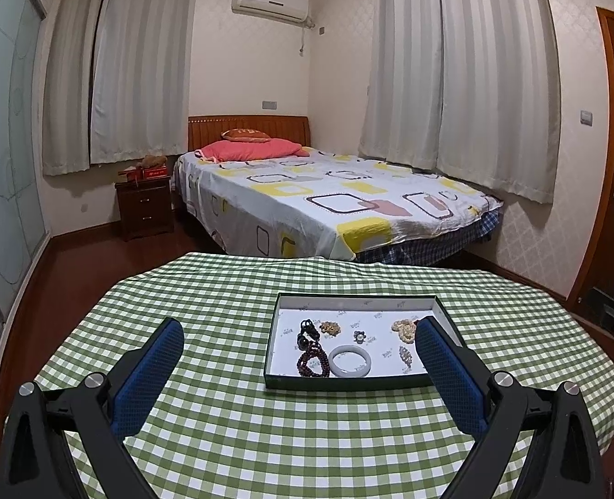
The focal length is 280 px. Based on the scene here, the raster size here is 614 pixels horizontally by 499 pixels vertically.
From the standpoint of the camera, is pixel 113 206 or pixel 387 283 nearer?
pixel 387 283

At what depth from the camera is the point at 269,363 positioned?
406mm

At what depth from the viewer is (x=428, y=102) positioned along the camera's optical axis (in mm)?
1715

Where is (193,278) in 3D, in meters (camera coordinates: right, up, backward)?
(-0.273, -0.072, -0.638)

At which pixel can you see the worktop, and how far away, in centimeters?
[300, 449], 28.7 centimeters

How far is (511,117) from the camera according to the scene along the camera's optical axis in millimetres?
1279

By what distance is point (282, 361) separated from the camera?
42.9 cm

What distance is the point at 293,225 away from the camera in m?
0.94

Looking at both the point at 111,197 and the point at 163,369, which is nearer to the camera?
the point at 163,369

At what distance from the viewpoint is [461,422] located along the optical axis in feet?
0.23

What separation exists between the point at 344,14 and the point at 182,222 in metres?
2.67

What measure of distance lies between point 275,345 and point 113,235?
2321mm

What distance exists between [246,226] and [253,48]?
7.474 feet

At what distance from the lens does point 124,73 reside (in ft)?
5.36

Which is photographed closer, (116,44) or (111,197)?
(116,44)

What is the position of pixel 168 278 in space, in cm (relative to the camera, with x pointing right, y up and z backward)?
(-33.8, -7.4, -62.8)

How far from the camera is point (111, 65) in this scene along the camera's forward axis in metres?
1.50

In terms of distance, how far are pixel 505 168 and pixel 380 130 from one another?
110.9 cm
